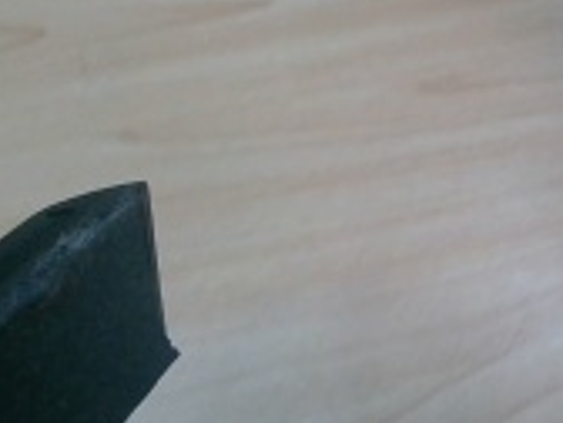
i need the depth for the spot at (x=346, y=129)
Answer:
21.9 centimetres.
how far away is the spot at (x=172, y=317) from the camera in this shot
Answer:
18.3 centimetres.
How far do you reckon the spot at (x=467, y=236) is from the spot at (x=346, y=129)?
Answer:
5.1 centimetres.
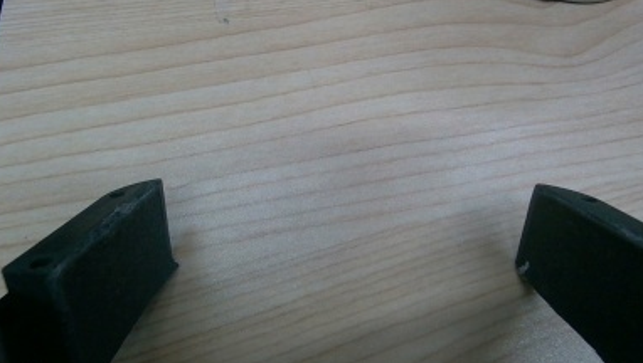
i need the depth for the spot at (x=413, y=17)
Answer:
13.9 centimetres.
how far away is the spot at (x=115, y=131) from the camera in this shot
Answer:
11.3 centimetres.
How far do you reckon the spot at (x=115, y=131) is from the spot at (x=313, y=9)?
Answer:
8.4 centimetres.
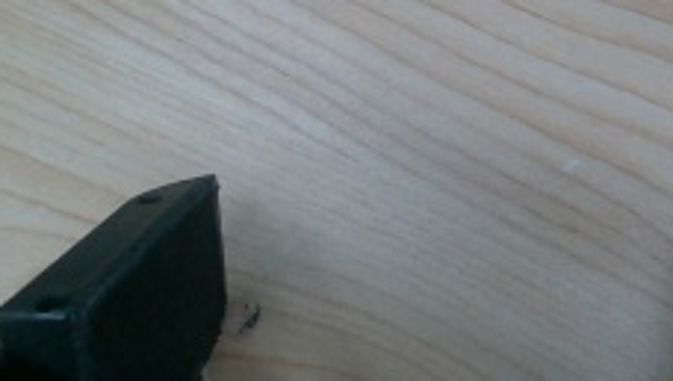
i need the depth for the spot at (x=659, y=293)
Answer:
10.0 centimetres.
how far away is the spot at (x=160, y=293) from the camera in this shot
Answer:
7.7 centimetres.
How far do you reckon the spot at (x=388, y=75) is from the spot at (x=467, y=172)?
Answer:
2.6 centimetres.
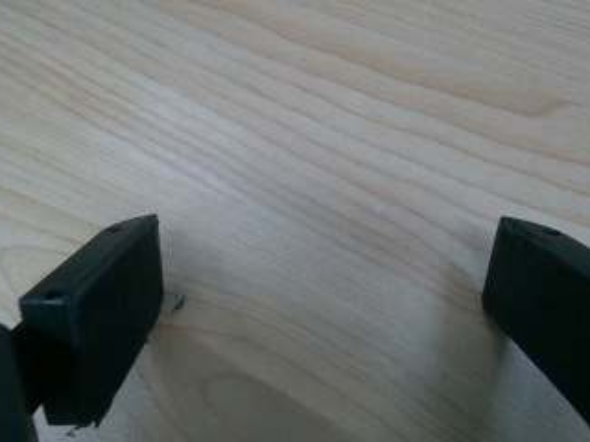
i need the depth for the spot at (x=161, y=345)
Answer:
9.9 centimetres.
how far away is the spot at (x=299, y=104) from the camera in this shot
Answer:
13.3 centimetres.
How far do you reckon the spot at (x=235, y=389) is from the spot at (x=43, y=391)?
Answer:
4.5 centimetres.
